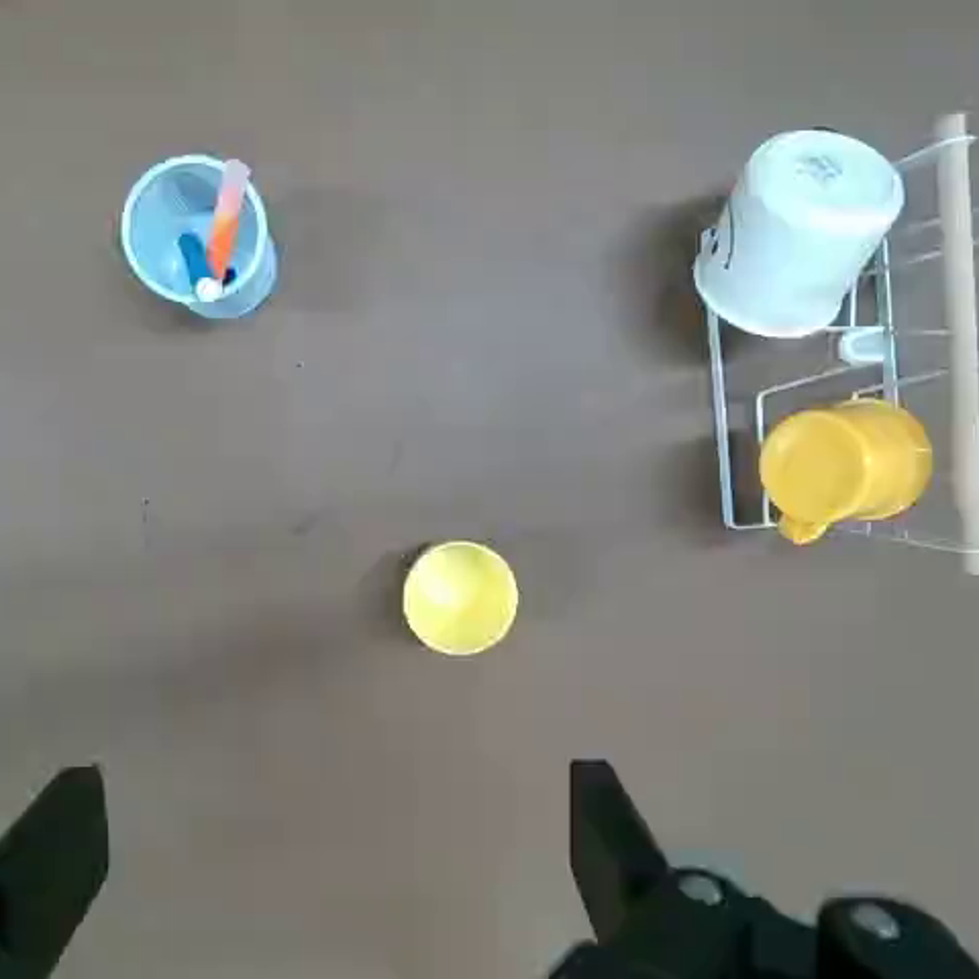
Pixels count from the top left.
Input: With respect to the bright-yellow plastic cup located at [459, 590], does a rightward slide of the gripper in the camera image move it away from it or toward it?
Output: Toward it
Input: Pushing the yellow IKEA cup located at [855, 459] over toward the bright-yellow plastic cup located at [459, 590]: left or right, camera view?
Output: Left
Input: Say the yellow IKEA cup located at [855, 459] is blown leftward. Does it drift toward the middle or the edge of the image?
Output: The middle
